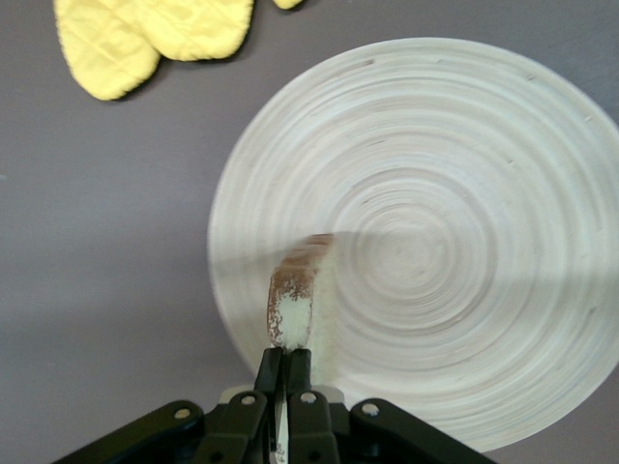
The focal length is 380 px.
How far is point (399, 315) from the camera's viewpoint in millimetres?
299

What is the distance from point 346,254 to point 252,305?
88mm

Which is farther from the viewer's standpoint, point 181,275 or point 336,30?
point 181,275

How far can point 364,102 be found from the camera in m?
0.269

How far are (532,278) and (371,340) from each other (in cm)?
12.8

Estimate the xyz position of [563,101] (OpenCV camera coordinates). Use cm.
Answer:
(15.8, -8.3, 23.2)

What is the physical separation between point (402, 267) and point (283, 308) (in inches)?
6.45

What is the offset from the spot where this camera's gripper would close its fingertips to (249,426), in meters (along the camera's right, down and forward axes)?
(-0.006, -0.006, -0.061)

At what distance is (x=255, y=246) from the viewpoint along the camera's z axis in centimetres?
30.8

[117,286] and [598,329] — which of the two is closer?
[598,329]

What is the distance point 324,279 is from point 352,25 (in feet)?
0.687

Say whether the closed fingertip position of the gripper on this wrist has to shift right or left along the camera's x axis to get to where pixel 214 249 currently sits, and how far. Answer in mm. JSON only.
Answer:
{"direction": "left", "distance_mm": 69}

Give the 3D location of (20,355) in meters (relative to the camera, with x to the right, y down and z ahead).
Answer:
(-0.315, 0.132, 0.401)

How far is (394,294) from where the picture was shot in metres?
0.299

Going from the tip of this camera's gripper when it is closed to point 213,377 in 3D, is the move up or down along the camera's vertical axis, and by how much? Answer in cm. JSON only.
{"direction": "down", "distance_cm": 7.6}

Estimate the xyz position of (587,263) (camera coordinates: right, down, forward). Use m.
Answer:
(0.186, 0.020, 0.251)

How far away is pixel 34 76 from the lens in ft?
1.174

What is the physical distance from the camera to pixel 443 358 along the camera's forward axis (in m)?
0.290

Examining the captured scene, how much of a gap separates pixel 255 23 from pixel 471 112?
18.8 cm

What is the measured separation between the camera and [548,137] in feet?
0.799

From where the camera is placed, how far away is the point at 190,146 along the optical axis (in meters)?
0.331

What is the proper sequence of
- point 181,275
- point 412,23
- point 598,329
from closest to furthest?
point 598,329, point 412,23, point 181,275

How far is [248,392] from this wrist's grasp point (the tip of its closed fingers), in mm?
45

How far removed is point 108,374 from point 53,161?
0.722ft

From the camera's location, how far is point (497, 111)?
0.251 meters

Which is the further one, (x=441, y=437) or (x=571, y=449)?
(x=571, y=449)

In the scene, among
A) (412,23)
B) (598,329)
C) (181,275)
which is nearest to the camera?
(598,329)
